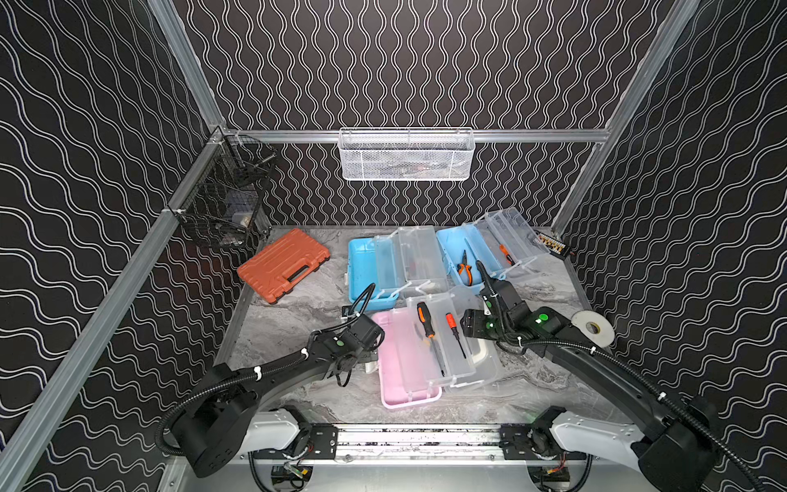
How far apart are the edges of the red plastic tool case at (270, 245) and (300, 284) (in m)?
0.188
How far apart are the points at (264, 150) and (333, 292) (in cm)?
51.8
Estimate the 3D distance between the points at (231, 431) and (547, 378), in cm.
79.5
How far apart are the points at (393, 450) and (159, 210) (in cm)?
79.7
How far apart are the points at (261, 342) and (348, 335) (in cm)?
40.0
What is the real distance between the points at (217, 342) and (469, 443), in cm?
78.5
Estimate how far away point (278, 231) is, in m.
1.233
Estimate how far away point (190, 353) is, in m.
0.818
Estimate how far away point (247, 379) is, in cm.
45.4
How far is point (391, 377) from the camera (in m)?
0.851
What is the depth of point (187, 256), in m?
0.803
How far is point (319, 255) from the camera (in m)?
1.072
